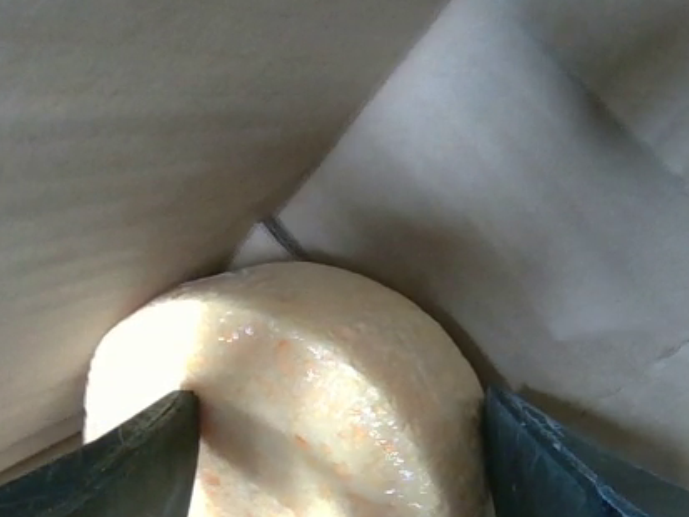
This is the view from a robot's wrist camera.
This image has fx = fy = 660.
The distance between the lens and the surface at (598, 289) is 15.1 cm.
The distance between the lens and the surface at (419, 239) is 16.9 cm.
The distance between the lens and the surface at (232, 282) is 14.4 cm.
The distance between the lens and the surface at (633, 229) is 14.6 cm.
The distance between the lens and the surface at (588, 135) is 14.6 cm.
The distance between the lens and the surface at (307, 457) is 13.1 cm.
Straight-line distance, the surface at (232, 282) to the surface at (154, 190): 3.1 cm.
In camera coordinates, the surface at (154, 190) has a depth of 12.0 cm.
